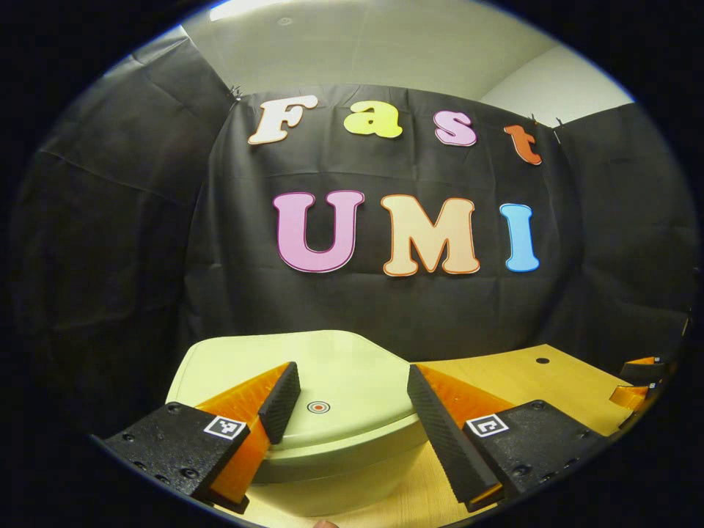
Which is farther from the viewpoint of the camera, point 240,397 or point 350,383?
point 350,383

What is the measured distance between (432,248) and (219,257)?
69.7cm

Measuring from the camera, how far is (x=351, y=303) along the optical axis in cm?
69.6

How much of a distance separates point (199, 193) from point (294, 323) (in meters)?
0.622

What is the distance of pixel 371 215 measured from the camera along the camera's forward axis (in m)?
0.691

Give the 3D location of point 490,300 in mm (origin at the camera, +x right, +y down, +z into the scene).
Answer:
(475, 140, 689)

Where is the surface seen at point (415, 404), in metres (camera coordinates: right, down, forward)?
(0.039, 0.097, 0.114)

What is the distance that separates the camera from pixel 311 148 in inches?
27.40

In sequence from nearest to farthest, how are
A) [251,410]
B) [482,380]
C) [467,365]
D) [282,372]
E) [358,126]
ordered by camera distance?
[251,410] → [282,372] → [482,380] → [467,365] → [358,126]

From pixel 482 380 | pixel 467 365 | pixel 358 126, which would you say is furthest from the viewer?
pixel 358 126

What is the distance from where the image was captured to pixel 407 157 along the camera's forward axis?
0.719 meters

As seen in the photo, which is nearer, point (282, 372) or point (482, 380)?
point (282, 372)

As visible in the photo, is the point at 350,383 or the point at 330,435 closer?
the point at 330,435

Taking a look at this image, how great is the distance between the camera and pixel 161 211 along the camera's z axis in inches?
19.35

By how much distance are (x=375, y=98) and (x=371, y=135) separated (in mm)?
265

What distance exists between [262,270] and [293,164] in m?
0.407

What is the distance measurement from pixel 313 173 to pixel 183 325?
0.742 m

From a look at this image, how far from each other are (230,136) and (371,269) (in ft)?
2.596

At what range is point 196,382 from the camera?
12.4cm

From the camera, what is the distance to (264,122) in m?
0.702

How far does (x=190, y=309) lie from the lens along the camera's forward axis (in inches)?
26.28

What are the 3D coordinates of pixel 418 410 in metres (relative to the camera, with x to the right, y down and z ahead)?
(0.039, 0.097, 0.107)

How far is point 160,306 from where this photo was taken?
1.697 feet
